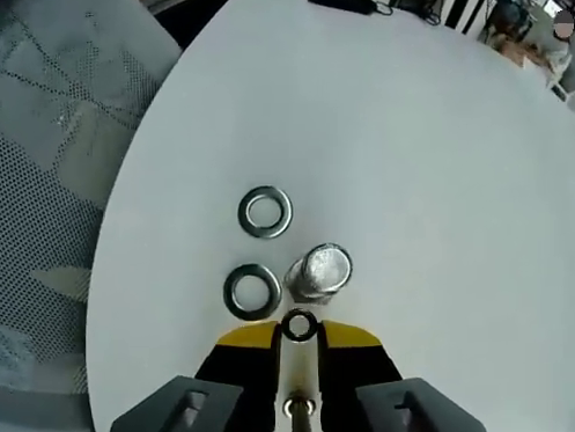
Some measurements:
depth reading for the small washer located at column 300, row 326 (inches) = 5.1
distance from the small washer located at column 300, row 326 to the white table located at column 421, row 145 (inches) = 6.9
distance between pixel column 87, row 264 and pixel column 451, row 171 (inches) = 13.4
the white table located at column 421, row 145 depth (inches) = 7.3
